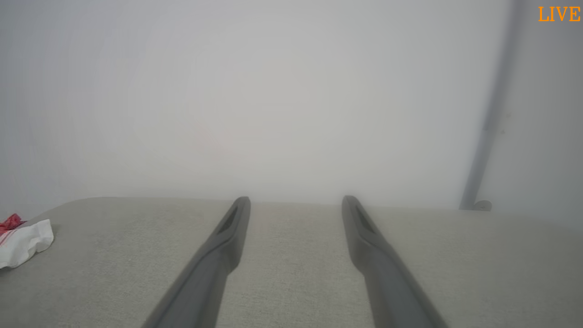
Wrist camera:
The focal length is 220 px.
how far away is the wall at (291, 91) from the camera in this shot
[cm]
46.8 centimeters
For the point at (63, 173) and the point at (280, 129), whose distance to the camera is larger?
the point at (63, 173)
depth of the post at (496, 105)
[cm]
47.4 centimeters
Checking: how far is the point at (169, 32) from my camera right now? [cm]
45.7 centimeters
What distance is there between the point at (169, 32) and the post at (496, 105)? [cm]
71.3 centimeters
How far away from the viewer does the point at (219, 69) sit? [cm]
47.2 centimeters
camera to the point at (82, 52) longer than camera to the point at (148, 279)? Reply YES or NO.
YES
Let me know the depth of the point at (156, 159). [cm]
58.3 centimeters
